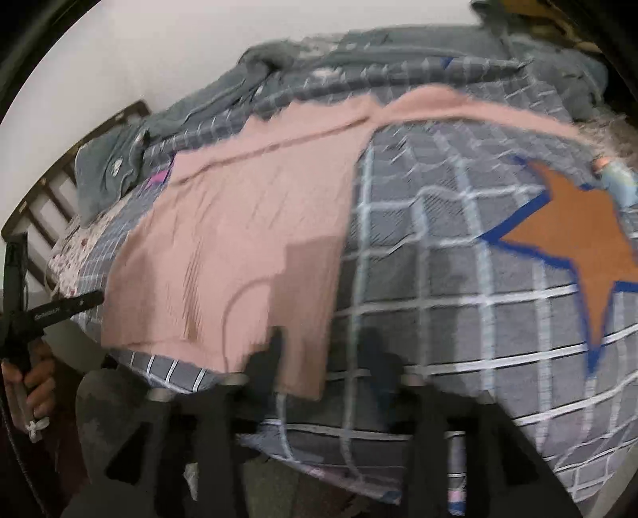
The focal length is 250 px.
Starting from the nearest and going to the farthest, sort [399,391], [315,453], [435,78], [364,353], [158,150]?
1. [399,391]
2. [364,353]
3. [315,453]
4. [435,78]
5. [158,150]

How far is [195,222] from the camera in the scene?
0.237 meters

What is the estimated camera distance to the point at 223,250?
18.7 cm

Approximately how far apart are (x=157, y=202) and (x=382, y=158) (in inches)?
13.87

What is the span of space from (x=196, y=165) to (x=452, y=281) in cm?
42.0

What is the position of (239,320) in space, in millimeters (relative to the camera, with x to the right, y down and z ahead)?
(-52, 30, 144)

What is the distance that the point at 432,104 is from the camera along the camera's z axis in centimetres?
28.5

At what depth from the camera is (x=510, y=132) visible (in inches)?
7.96

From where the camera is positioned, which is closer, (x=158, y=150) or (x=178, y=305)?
(x=178, y=305)

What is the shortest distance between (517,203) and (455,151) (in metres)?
0.086

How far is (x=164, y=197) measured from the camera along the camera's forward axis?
332 millimetres

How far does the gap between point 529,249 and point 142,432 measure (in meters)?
0.206

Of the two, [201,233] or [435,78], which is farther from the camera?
[435,78]

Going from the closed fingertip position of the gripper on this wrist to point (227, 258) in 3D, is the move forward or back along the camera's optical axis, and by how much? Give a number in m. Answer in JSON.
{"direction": "forward", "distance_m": 0.051}

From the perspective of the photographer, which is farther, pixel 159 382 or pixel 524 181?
pixel 159 382

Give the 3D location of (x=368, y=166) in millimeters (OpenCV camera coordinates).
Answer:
(41, -97, 210)

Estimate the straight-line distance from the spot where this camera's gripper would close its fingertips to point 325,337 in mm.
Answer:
1

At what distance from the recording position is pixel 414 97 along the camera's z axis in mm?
300

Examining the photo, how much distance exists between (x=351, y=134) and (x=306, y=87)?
10.37 inches

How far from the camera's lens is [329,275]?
14.9 cm

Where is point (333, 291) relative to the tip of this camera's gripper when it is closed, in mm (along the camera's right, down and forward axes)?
(5, -24, 17)

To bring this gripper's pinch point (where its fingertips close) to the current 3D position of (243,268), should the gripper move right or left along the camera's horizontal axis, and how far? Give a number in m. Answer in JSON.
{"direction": "left", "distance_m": 0.058}

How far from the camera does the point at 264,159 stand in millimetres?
292

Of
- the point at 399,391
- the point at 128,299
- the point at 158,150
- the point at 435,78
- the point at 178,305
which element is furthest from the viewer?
the point at 158,150

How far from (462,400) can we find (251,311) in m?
0.123

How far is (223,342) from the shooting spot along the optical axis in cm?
14.0

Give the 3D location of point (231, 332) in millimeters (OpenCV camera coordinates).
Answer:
(-57, 37, 141)
